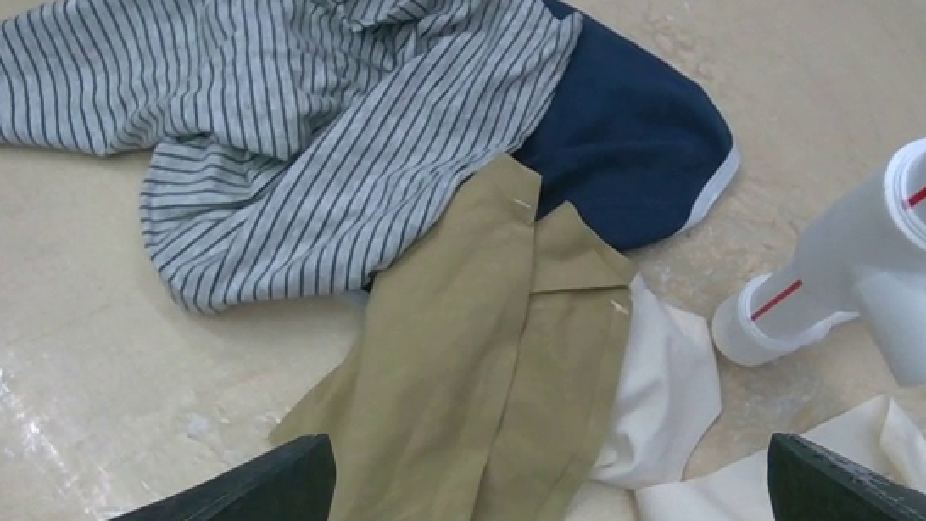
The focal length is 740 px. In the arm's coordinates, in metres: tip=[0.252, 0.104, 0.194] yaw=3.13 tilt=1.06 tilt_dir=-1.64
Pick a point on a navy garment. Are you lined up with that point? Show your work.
Navy garment: at (630, 153)
Where the gripper would land if lowered vertically: (511, 470)
Offset right in the picture ≈ 0.056 m
Offset up in the picture ≈ 0.148 m
Picture right, in the arm's axes = (cos(yaw), sin(yaw)) = (cos(3.13), sin(3.13)) = (-1.000, 0.012)
Picture up, in the arm's axes = (-sin(yaw), cos(yaw)) = (-0.012, -1.000)
Move = offset right × picture right + offset up × picture up = 0.056 × (-1.000, 0.012) + 0.148 × (-0.012, -1.000) = (-0.058, -0.147) m
New position = tip + move = (0.252, 0.104) + (-0.058, -0.147) = (0.194, -0.043) m
Length of the move = √((-0.058)² + (-0.147)²) = 0.158 m
Lined up (within 0.02 m)? 0.158 ≥ 0.02, so no
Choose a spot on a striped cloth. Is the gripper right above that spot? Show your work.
Striped cloth: at (324, 72)
Where the gripper would land if lowered vertically: (511, 470)
Offset right in the picture ≈ -0.090 m
Offset up in the picture ≈ 0.181 m
Picture right, in the arm's axes = (cos(yaw), sin(yaw)) = (cos(3.13), sin(3.13)) = (-1.000, 0.012)
Picture up, in the arm's axes = (-sin(yaw), cos(yaw)) = (-0.012, -1.000)
Move = offset right × picture right + offset up × picture up = -0.090 × (-1.000, 0.012) + 0.181 × (-0.012, -1.000) = (0.088, -0.182) m
New position = tip + move = (0.252, 0.104) + (0.088, -0.182) = (0.340, -0.078) m
Length of the move = √(0.088² + (-0.182)²) = 0.202 m
Lined up (within 0.02 m)? 0.202 ≥ 0.02, so no
